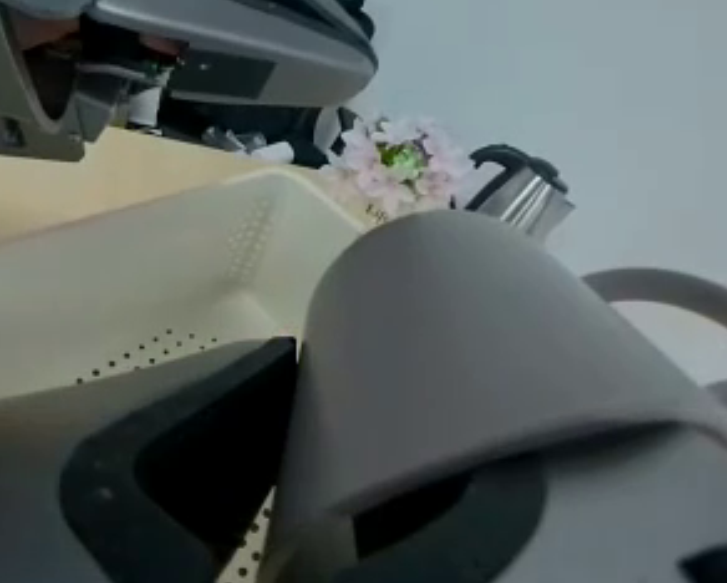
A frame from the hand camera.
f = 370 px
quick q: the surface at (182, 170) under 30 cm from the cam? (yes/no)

no

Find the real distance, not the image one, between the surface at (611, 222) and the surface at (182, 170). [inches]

30.3

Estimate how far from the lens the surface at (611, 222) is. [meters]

0.692

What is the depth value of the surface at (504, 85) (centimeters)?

81.9

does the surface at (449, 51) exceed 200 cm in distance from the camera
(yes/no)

no

